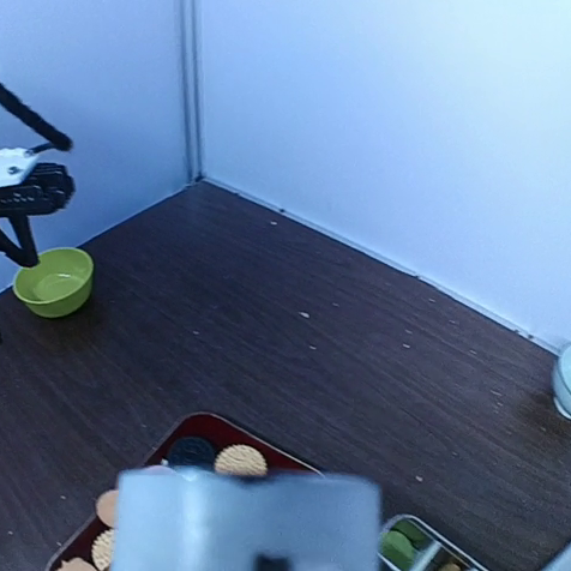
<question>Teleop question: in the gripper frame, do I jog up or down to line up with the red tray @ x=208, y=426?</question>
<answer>Move the gripper down.</answer>
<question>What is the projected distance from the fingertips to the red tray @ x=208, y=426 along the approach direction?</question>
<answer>23.6 cm in the pointing direction.</answer>
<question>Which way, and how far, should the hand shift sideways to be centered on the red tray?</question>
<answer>Roughly 3.4 cm to the left.</answer>
